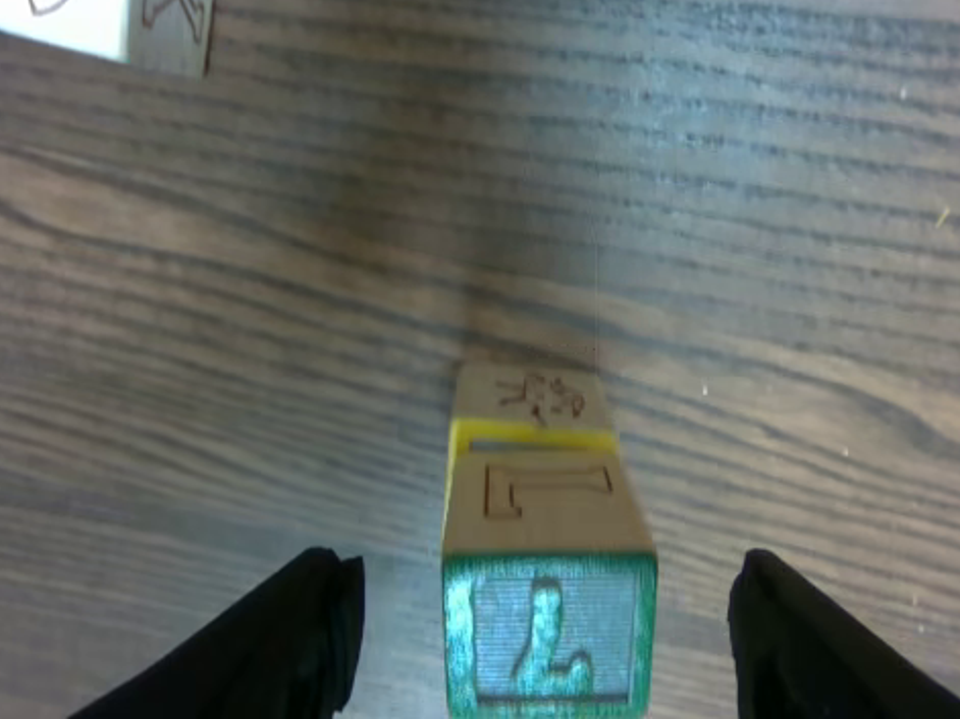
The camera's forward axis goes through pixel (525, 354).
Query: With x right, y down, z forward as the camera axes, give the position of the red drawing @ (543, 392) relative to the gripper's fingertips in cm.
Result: (0.5, -2.6, 3.7)
